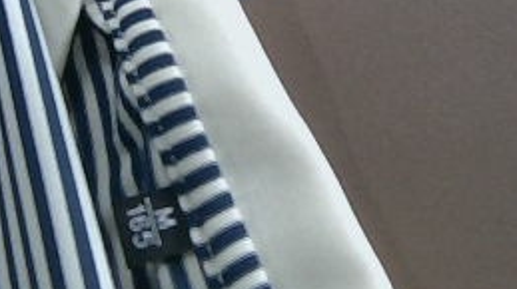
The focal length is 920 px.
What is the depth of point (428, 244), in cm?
18.6
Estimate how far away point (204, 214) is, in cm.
18.4
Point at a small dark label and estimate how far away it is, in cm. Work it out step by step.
Pixel: (148, 218)
Opposite edges: (144, 193), (160, 259)
Size in pixels = √((160 − 144)² + (259 − 193)²) = 68 px
True size ≈ 1.4 cm
Depth = focal length × true size / size in pixels = 920 × 1.4 / 68 = 18.9 cm
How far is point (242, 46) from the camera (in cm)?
20.2
